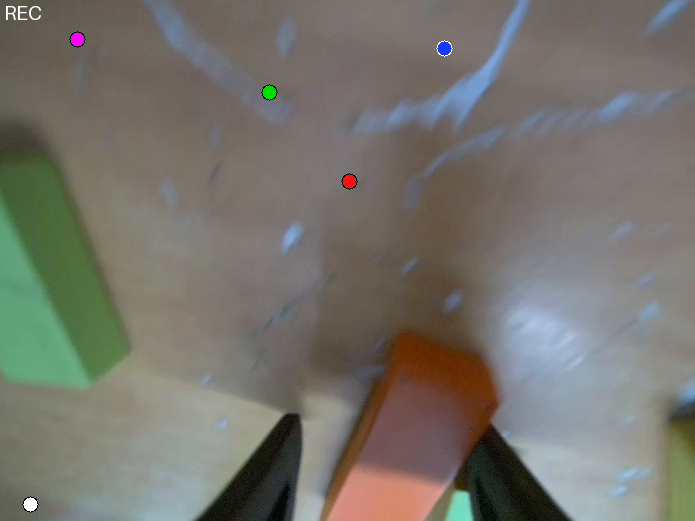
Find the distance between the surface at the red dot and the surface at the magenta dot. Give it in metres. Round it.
around 0.07 meters

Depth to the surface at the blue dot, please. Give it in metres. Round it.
around 0.06 meters

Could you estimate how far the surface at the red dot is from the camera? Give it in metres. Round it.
around 0.07 meters

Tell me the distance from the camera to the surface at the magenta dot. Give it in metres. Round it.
around 0.07 meters

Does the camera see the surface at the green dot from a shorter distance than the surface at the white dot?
yes

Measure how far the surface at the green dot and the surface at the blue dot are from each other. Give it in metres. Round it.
around 0.04 meters

